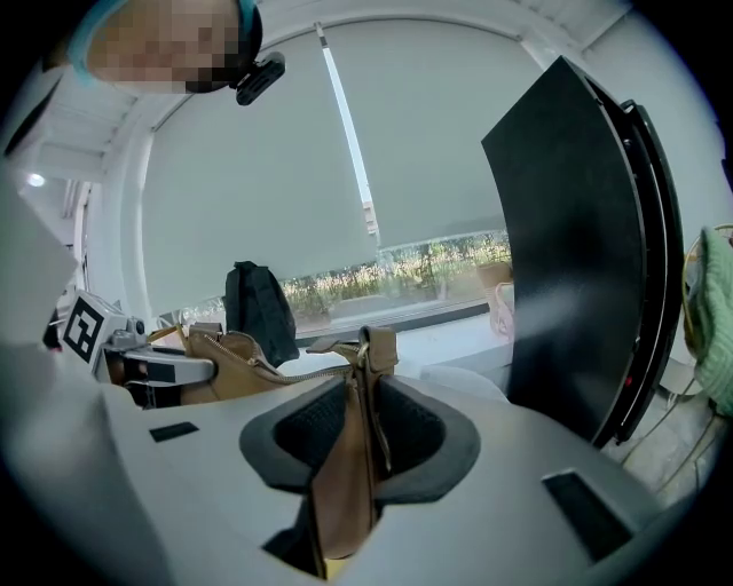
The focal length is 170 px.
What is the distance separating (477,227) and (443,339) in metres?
0.488

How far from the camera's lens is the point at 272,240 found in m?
0.719

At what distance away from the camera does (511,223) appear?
0.372 meters

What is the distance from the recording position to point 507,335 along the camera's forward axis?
0.505 meters

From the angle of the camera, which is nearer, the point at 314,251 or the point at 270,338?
the point at 270,338

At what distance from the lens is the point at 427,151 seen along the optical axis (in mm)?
589

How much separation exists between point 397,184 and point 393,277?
0.462 m

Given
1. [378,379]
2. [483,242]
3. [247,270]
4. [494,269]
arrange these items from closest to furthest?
1. [378,379]
2. [494,269]
3. [247,270]
4. [483,242]

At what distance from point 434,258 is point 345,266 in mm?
487

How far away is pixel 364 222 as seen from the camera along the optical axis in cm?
69.7

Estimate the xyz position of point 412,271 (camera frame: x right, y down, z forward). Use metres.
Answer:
(0.258, -0.094, 0.906)

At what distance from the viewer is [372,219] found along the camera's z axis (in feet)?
2.181

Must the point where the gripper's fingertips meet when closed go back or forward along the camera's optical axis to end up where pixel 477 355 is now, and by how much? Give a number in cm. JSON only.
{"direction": "forward", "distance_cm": 38.4}

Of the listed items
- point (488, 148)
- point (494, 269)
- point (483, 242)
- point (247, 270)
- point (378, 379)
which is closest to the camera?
point (378, 379)

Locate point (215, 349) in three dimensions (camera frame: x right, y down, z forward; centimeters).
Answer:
(-16.4, 6.7, 14.9)

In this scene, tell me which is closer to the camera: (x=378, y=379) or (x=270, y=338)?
(x=378, y=379)

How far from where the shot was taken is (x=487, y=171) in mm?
578

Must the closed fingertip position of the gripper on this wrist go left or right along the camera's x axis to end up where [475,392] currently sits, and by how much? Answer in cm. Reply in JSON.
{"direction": "right", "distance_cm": 26.5}

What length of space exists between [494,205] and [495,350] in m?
0.598

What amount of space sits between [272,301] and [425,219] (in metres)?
0.707

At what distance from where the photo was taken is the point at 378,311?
3.134 ft

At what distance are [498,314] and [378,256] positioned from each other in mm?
530

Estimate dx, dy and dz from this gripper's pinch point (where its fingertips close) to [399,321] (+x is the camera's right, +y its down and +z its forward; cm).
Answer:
(17.1, 10.1, 70.6)

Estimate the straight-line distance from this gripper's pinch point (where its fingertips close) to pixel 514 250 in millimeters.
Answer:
531

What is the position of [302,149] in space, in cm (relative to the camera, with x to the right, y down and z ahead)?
(-28.4, -64.2, 63.5)

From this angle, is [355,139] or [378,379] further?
[355,139]

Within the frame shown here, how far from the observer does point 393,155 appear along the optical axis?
1.980 feet
